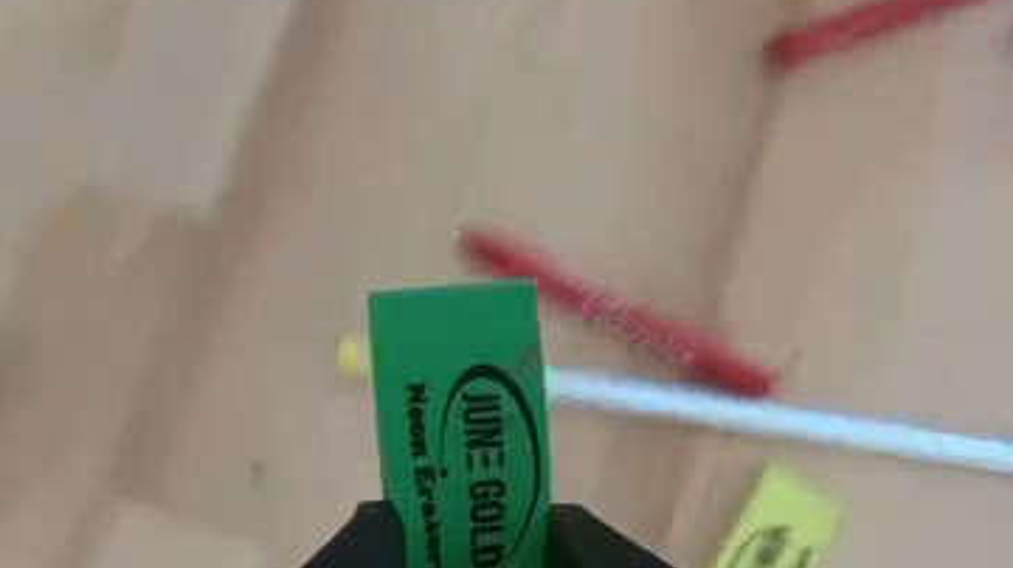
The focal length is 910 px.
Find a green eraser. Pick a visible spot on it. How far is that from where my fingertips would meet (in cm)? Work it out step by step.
Where the fingertips would meet: at (480, 539), depth: about 10.9 cm
Green eraser: at (454, 336), depth: about 10.5 cm
Ahead = object depth - fingertip depth = 10.5 - 10.9 = -0.4 cm
Right of the fingertips: about -0.3 cm
Down from the fingertips: about -2.4 cm
Total distance = sqrt(ahead^2 + right^2 + down^2) = sqrt((-0.4)^2 + (-0.3)^2 + (-2.4)^2) = 2.5 cm
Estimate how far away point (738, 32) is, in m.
0.256
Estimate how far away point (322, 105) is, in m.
0.259
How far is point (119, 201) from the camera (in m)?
0.256
